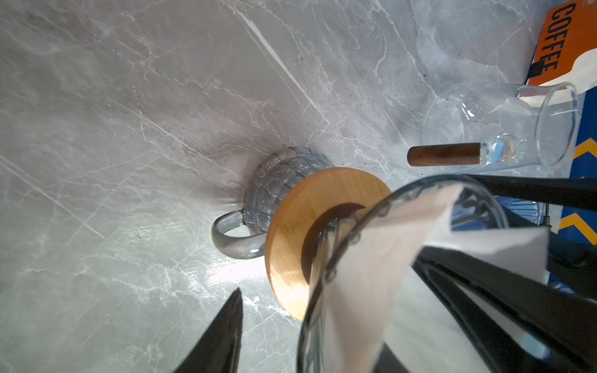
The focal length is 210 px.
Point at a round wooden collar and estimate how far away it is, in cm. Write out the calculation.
Location: (336, 191)
Endpoints: (272, 288), (355, 169)
Span in the image = sqrt((355 - 272)^2 + (288 - 169)^2) = 145 px
Actual span ≈ 8.3 cm
Depth = focal length * actual span / span in the image = 210 * 8.3 / 145 = 12.0 cm
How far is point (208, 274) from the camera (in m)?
0.217
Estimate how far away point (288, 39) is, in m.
0.208
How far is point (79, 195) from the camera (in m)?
0.170
